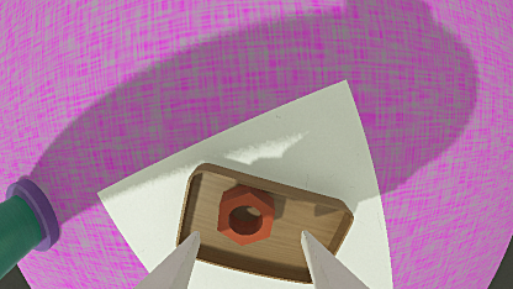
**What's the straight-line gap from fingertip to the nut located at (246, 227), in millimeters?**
17 millimeters.

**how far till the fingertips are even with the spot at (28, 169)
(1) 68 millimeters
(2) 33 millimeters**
2

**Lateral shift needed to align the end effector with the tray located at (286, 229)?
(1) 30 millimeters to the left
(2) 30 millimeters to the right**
2

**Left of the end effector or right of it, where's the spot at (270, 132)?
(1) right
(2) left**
1

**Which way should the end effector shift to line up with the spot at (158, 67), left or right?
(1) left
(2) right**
1

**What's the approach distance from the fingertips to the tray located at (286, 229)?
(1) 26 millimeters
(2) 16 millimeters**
1

